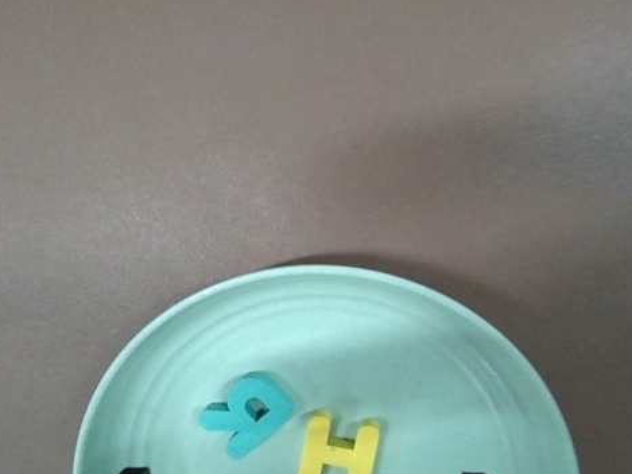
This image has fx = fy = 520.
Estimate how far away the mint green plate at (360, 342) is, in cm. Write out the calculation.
Actual span: about 18.8 cm
Edges: (78, 441), (570, 441)
Span in pixels = 570 - 78 = 492 px
Distance = focal length * actual span / span in pixels = 520 * 18.8 / 492 = 19.9 cm
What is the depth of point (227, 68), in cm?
20.1
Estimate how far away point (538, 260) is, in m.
0.209
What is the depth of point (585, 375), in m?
0.217
